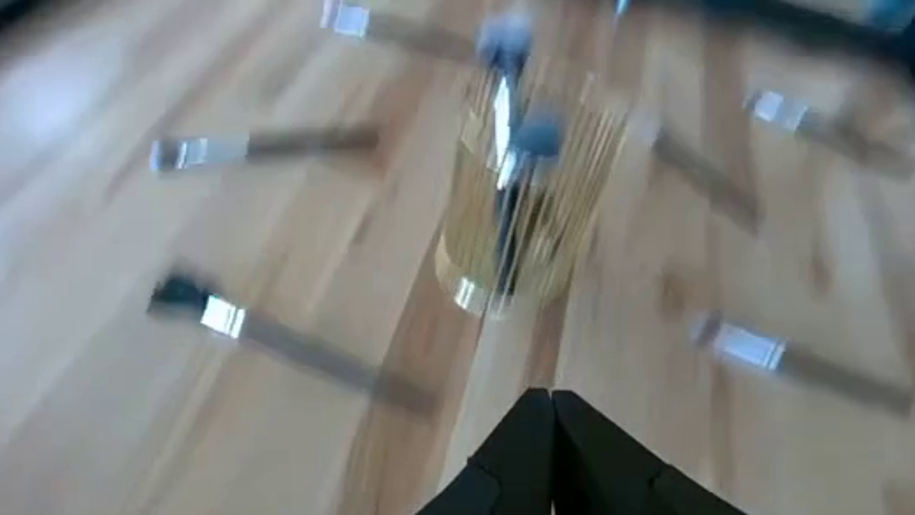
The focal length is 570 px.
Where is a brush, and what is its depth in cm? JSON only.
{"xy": [180, 155], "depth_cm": 34.9}
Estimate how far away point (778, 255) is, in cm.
39.6
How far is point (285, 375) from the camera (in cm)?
27.7
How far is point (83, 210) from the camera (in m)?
0.31
